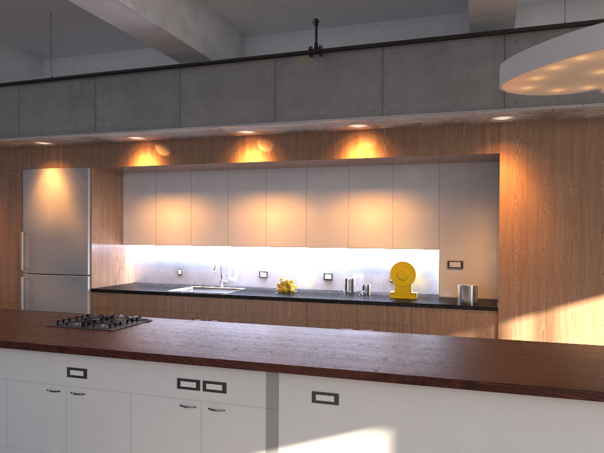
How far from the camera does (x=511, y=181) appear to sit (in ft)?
15.4

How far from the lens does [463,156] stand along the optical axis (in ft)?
16.2

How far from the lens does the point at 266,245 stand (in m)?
5.99

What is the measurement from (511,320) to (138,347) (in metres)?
3.18

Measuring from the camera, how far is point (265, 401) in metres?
3.13

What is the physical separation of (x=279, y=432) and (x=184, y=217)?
3.76 meters

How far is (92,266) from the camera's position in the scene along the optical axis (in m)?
6.05

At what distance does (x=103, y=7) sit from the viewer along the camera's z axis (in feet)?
13.5

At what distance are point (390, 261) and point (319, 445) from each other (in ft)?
9.95

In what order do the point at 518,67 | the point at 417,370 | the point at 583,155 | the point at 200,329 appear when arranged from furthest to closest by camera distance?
1. the point at 583,155
2. the point at 200,329
3. the point at 518,67
4. the point at 417,370

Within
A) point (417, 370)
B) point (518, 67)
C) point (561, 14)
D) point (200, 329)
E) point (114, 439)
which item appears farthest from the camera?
point (561, 14)

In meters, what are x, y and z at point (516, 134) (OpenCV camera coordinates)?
(1.72, -0.93, 4.68)

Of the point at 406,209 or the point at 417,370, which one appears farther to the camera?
the point at 406,209

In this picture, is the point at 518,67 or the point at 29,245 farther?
the point at 29,245

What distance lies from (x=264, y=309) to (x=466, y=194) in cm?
239

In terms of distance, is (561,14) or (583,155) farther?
(561,14)

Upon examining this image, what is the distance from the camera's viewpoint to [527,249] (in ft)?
15.3

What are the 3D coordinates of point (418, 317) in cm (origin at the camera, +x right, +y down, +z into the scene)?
(90, 75, 496)

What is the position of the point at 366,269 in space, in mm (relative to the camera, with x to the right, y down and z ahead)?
(478, 360, 5896)

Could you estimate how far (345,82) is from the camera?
463 cm

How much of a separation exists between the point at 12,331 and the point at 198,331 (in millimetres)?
1367

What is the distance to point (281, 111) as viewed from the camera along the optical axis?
4.81m

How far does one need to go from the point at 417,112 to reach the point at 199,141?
7.98 ft
